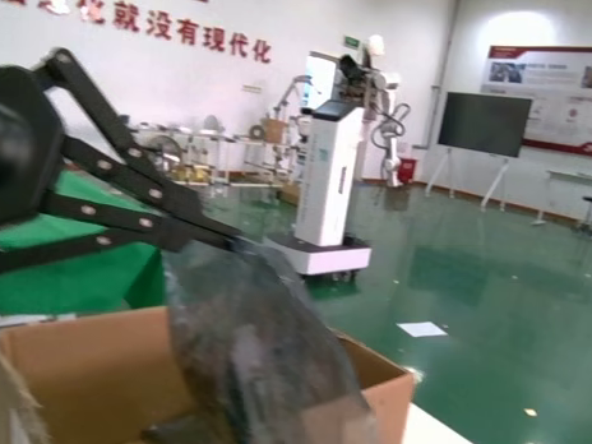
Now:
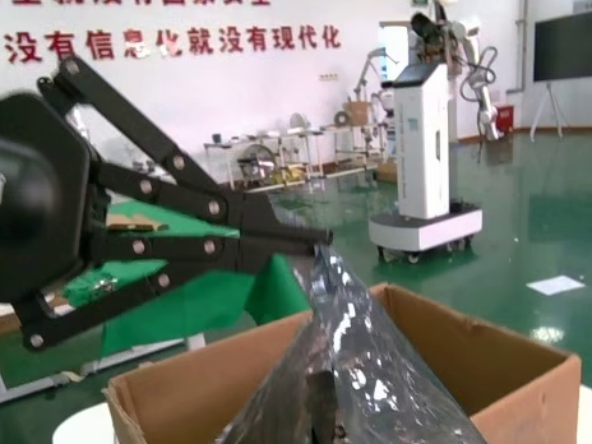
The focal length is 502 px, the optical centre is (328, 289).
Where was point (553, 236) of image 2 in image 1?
[428, 285]
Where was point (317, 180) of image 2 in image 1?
[220, 186]
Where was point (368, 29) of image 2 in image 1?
[298, 55]
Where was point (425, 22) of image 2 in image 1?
[352, 65]
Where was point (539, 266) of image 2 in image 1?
[411, 309]
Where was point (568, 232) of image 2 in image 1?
[441, 284]
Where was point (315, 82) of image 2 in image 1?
[238, 90]
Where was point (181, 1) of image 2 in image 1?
out of view
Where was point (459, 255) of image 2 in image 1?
[343, 286]
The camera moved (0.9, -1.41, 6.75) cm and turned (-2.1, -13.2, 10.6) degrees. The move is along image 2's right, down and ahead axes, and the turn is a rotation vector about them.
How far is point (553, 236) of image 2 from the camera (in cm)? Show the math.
In image 1: (428, 285)
Lens distortion: small
Without the rotation = (428, 285) rotated by (2.1, 13.2, -10.6) degrees = (552, 235)
Shift in x = 552 − 553 = -1 px, too small to triangulate
Depth ≈ 337.2 cm
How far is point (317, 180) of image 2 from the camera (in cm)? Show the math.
In image 1: (220, 186)
Lens distortion: small
Without the rotation = (220, 186) rotated by (2.1, 13.2, -10.6) degrees = (318, 180)
Shift in x = 318 − 317 = 1 px, too small to triangulate
Depth ≈ 567.0 cm
